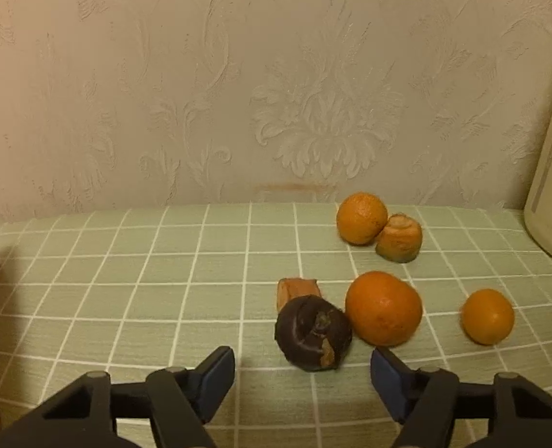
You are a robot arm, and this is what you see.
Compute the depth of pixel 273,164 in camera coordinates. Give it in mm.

~328 millimeters

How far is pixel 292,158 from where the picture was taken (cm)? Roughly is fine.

~33 centimeters

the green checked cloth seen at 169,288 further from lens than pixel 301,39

No

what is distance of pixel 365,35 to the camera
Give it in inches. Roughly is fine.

~11 inches

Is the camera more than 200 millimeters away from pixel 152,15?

Yes

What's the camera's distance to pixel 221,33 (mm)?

~268 millimeters

